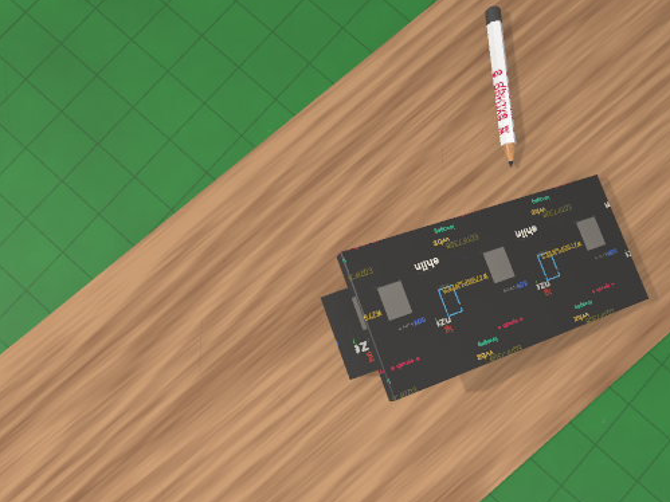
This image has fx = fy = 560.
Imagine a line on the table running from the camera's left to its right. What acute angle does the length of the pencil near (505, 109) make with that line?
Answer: Approx. 85 degrees.
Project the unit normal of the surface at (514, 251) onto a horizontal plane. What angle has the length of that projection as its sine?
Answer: Approx. 15 degrees.
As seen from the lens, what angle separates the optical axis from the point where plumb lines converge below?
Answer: Approx. 11 degrees.
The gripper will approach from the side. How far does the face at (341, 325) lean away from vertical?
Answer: Approx. 90 degrees.
